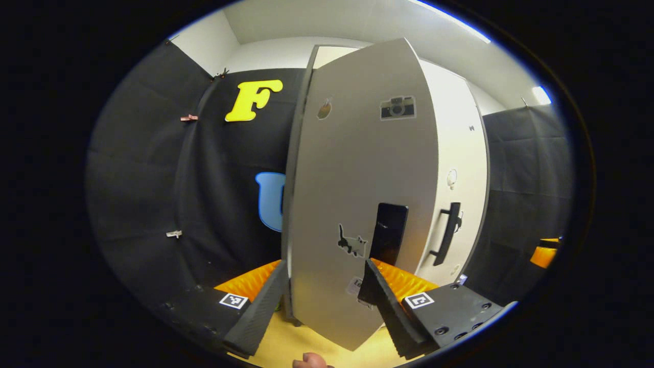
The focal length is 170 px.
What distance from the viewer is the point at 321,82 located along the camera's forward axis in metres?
0.313

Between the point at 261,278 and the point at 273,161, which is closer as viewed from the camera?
the point at 261,278

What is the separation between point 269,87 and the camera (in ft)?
2.438

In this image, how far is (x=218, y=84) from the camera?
0.684m

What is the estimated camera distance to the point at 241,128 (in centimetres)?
72.2

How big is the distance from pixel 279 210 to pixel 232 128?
21.68 inches

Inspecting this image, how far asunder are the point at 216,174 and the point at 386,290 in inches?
34.09

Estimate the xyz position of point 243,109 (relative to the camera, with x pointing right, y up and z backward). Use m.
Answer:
(-0.450, 0.471, -0.719)

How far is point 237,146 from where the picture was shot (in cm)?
72.0

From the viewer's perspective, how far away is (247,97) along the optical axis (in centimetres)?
72.0

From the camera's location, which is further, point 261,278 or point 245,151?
point 245,151

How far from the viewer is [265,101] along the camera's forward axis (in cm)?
74.1

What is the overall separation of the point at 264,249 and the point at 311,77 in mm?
866

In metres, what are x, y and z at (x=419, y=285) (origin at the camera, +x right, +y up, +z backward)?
(0.065, -0.080, -0.080)

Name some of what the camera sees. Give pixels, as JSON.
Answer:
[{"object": "black handle", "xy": [447, 235]}]

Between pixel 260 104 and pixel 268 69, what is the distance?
343 millimetres

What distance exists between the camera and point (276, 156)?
30.14 inches
